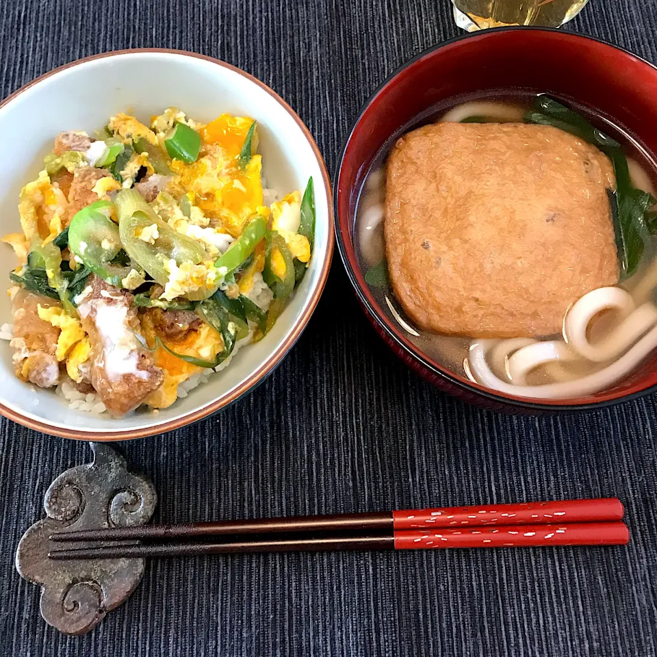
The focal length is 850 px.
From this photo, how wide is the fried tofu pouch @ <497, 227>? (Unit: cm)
8.4 centimetres
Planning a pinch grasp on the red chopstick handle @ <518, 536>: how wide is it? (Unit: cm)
0.8 centimetres
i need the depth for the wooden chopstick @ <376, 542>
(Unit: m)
0.320 metres
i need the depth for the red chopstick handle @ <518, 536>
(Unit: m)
0.320 metres
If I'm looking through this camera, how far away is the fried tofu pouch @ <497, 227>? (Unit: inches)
13.3 inches
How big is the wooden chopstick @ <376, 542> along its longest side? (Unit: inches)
8.6 inches
